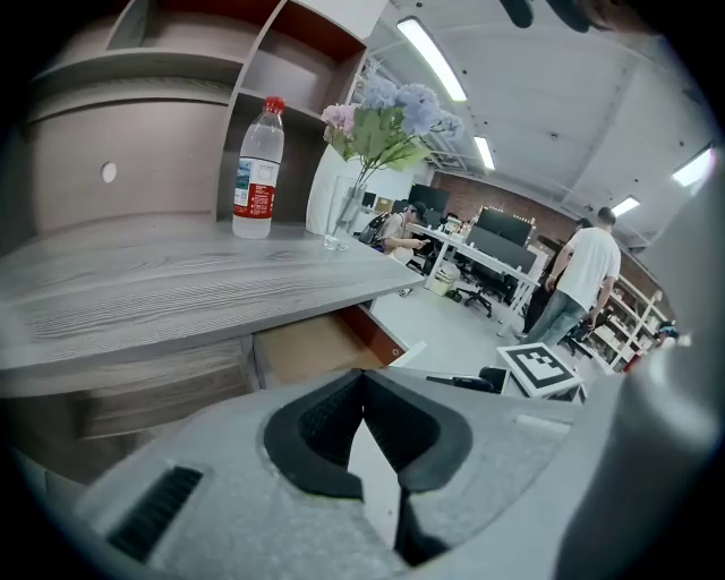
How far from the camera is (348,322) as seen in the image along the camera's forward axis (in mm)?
334

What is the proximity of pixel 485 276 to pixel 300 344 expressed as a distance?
2.69m

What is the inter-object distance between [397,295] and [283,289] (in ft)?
5.84

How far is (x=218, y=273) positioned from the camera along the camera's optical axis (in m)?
0.15

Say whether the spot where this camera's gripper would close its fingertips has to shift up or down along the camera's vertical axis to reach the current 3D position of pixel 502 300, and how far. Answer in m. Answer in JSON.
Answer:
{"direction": "down", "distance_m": 0.209}

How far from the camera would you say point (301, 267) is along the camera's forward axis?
21.3cm

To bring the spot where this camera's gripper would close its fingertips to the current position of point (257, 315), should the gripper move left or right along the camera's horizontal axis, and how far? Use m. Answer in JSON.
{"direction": "left", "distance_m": 0.090}

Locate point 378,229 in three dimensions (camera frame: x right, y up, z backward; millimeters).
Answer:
(187, 661, -1900)

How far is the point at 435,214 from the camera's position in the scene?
211.0 cm

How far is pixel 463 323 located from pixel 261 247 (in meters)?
2.02

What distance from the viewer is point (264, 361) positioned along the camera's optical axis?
0.17 meters

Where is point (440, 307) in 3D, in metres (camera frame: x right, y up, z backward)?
(0.910, -0.243, -1.904)

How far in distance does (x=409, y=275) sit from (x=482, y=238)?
199.0 cm

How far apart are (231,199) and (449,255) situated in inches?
110.56

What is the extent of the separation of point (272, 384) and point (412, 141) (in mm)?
360

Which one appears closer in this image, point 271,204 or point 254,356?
point 254,356

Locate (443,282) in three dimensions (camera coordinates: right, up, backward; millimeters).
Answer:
(1108, 59, -2218)

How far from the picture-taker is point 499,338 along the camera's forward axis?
64.64 inches

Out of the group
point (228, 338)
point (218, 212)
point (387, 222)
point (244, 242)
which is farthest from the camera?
point (387, 222)

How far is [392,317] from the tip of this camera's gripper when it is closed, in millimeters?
1400

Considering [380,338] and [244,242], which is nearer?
[244,242]

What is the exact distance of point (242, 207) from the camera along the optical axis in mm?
215

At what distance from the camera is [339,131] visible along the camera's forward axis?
0.28m

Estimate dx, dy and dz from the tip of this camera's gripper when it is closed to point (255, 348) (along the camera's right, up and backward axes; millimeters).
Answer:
(-132, -18, -64)

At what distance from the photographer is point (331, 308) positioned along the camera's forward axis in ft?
0.56

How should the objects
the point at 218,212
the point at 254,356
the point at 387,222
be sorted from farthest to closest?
the point at 387,222
the point at 218,212
the point at 254,356

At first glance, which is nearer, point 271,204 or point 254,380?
point 254,380
